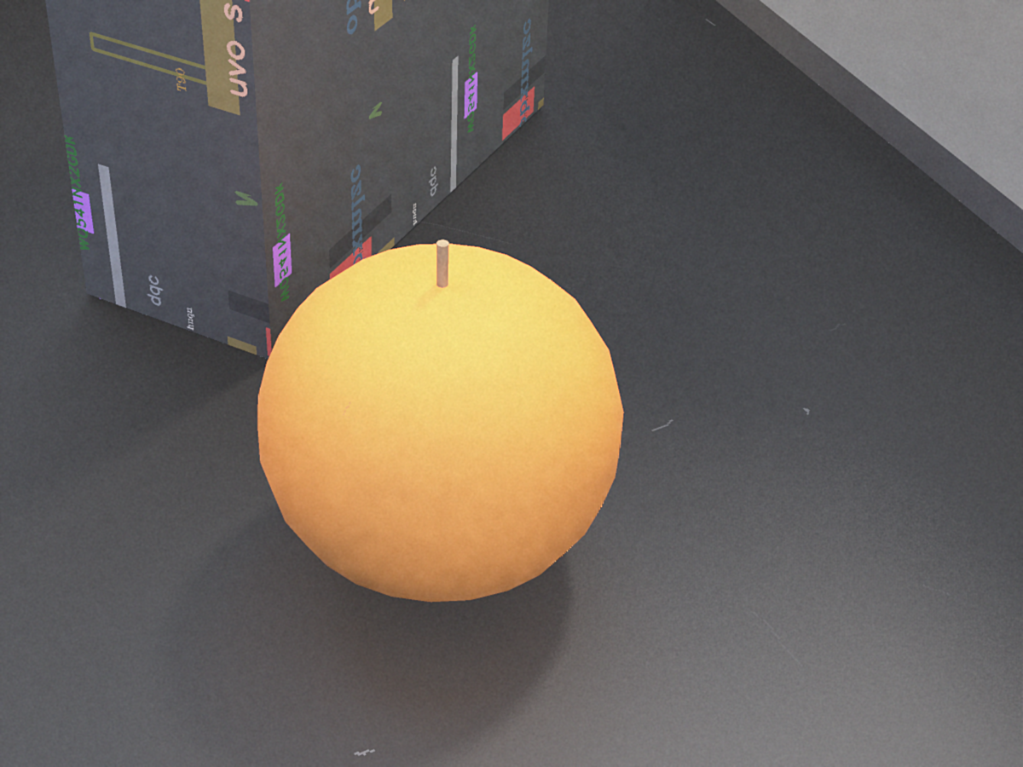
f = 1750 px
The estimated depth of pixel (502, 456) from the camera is 34.9 cm.
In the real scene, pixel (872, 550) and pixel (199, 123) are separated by 19.1 cm, point to point.
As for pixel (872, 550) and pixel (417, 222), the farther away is pixel (417, 222).
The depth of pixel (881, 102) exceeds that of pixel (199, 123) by 13.6 cm.
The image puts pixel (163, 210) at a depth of 44.8 cm.
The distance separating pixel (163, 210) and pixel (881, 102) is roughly 24.1 cm.
